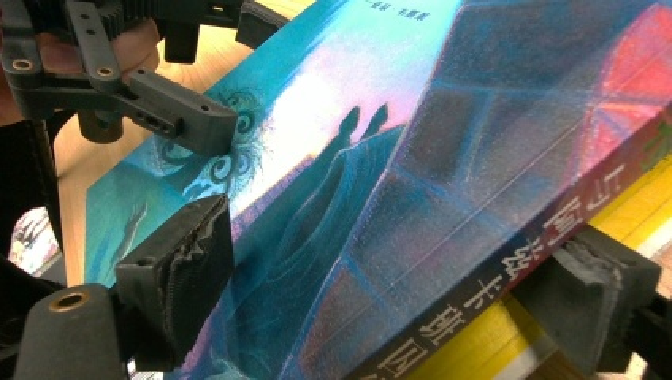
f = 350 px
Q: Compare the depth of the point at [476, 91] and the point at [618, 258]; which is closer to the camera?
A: The point at [618, 258]
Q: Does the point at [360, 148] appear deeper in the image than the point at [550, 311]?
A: Yes
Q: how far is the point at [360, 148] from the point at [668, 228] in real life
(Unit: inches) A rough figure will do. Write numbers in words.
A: Three inches
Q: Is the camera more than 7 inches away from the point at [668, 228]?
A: No
